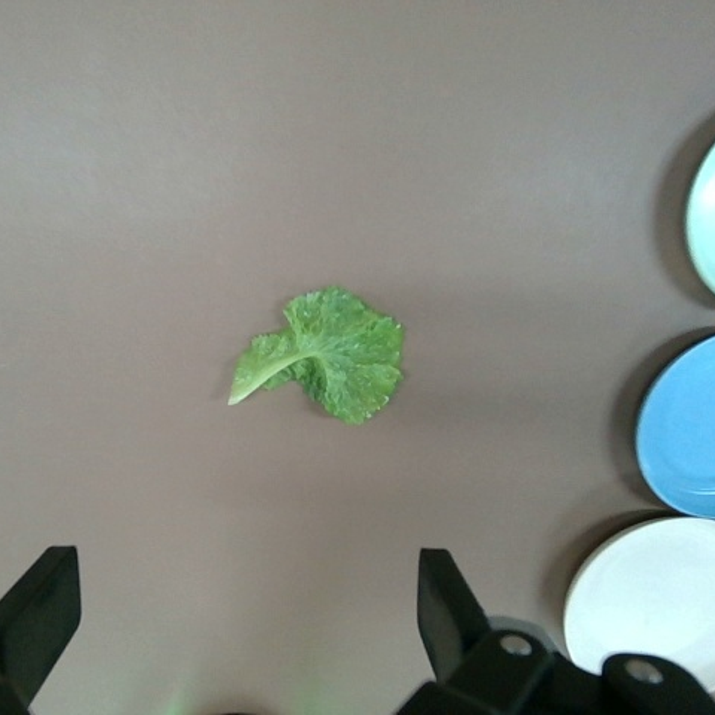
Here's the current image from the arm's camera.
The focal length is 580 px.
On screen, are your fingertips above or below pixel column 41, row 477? below
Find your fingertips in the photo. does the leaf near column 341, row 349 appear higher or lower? higher
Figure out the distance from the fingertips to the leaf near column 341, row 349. 377 millimeters
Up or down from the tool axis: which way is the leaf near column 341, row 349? up
